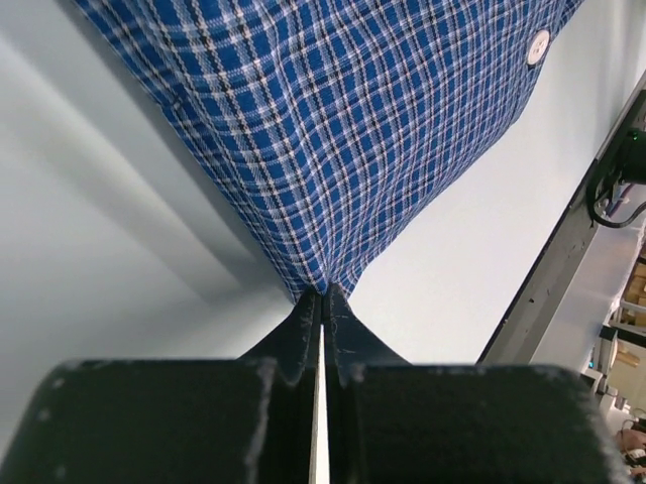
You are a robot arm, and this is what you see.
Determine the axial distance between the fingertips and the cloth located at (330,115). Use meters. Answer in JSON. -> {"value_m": 0.010}
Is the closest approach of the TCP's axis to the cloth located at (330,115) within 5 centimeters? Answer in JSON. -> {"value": false}
